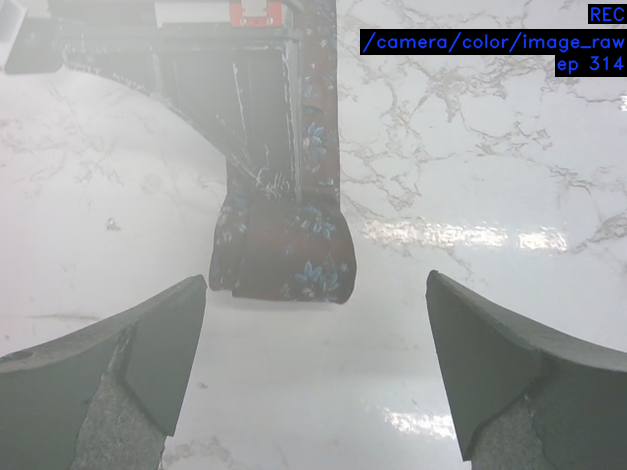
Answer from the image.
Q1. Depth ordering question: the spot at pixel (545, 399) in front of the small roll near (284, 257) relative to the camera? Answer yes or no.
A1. Yes

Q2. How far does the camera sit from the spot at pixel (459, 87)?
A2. 8.7 in

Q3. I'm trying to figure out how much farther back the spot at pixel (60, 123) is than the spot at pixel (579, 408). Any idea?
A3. 6.6 in

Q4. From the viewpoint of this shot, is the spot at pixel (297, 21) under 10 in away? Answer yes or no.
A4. Yes

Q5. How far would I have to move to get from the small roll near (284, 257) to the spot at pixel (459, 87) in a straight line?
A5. 5.8 in

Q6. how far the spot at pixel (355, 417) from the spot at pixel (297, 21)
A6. 8.6 in

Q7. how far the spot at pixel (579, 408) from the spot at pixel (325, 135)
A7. 6.8 in

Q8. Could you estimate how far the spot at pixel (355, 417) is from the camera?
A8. 7.7 in

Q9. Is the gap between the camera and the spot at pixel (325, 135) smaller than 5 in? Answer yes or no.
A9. No

